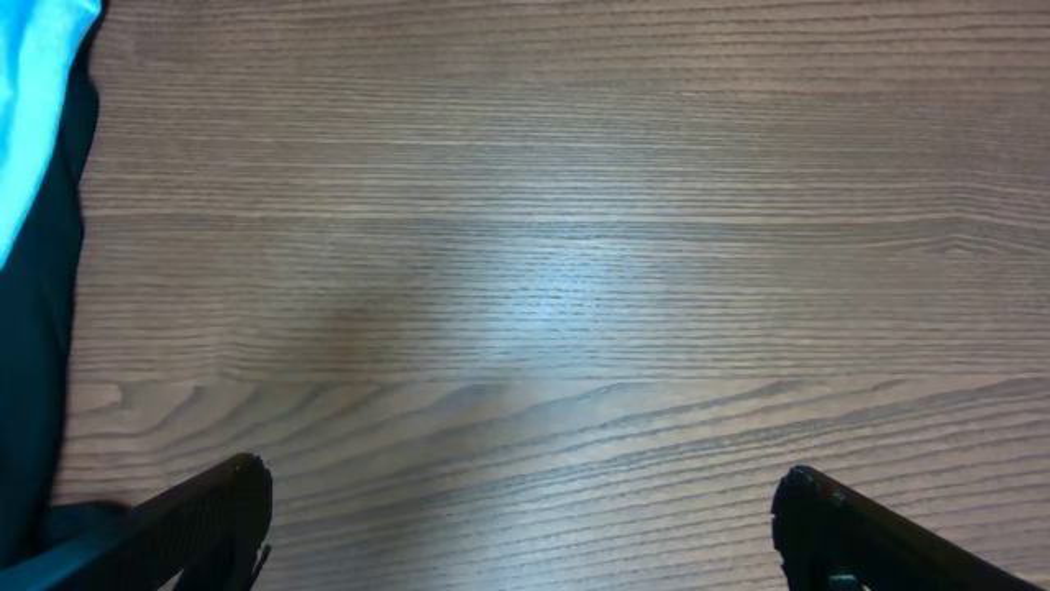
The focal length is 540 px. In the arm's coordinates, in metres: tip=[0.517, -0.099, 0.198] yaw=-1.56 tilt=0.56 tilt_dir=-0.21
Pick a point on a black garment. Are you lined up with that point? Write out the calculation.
Black garment: pixel (38, 276)
Going straight down, the gripper lands at: (474, 388)
Error right in the picture ≈ -0.215 m
Error up in the picture ≈ 0.055 m
Picture right, in the arm's axes = (cos(yaw), sin(yaw)) = (cos(-1.56), sin(-1.56)) = (0.011, -1.000)
Picture up, in the arm's axes = (-sin(yaw), cos(yaw)) = (1.000, 0.011)
Move = error right · picture right + error up · picture up = -0.215 · (0.011, -1.000) + 0.055 · (1.000, 0.011) = (0.053, 0.216) m
Goal = tip + move = (0.517, -0.099) + (0.053, 0.216) = (0.570, 0.117) m
Distance to move = √(0.053² + 0.216²) = 0.222 m
Lined up (within 0.02 m)? 0.222 ≥ 0.02, so no
